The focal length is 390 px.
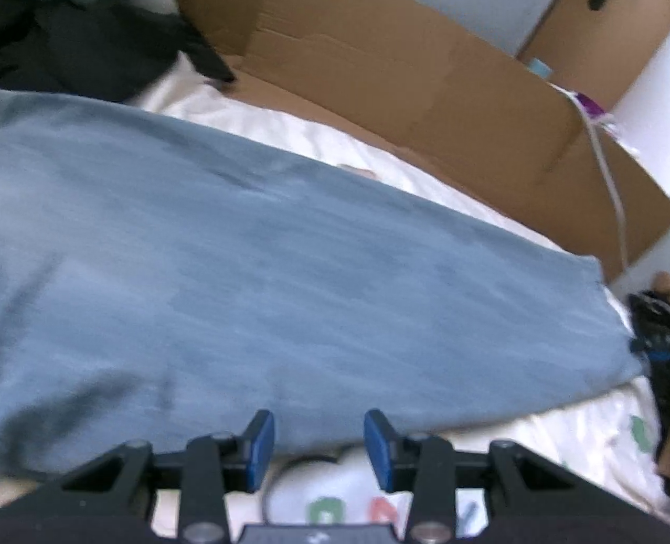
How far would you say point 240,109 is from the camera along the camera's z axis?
400mm

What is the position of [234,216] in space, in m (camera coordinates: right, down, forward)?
(-0.075, -0.043, 0.284)

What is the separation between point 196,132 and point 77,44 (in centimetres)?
21.0

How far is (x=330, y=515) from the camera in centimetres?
17.6

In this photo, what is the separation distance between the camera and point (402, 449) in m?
0.101

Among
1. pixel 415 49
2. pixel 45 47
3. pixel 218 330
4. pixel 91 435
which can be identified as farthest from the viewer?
pixel 415 49

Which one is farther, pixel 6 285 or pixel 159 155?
pixel 159 155

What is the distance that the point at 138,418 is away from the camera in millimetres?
168

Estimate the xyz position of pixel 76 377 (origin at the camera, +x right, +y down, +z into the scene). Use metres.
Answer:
(-0.137, 0.052, 0.167)

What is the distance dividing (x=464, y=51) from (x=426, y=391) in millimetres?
458

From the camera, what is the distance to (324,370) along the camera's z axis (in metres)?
0.238

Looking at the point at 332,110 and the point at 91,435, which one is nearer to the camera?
the point at 91,435

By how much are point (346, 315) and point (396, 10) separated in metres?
0.467

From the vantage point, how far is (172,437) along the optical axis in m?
0.170

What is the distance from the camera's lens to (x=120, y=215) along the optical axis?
0.238 meters

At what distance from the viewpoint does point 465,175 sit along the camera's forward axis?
546 mm

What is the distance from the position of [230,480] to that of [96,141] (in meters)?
0.279

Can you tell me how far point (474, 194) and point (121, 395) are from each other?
52.6 cm

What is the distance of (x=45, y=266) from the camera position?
190 millimetres

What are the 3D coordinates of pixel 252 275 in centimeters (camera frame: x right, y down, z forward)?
(-5.6, 0.2, 26.0)

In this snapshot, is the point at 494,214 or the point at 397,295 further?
the point at 494,214

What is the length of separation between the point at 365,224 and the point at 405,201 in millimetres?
64

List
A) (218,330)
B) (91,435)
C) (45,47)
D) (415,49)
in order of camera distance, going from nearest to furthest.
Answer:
(91,435) < (218,330) < (45,47) < (415,49)
